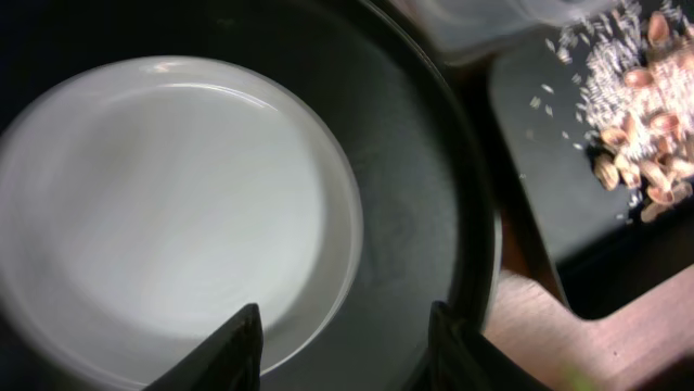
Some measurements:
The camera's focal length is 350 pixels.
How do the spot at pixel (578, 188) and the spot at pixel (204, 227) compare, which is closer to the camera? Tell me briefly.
The spot at pixel (204, 227) sits closer.
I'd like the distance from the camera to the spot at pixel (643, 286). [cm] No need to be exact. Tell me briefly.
24 centimeters from the camera.
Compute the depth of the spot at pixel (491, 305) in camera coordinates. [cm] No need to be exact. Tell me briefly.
23 centimeters.
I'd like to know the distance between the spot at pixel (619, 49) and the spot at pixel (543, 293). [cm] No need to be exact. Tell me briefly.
My estimate is 18 centimeters.
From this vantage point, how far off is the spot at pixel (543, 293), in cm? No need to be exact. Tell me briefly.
It's roughly 27 centimeters from the lens.
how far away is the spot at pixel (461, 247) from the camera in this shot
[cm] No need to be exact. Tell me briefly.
The depth is 24 centimeters.
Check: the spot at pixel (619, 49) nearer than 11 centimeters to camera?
No.
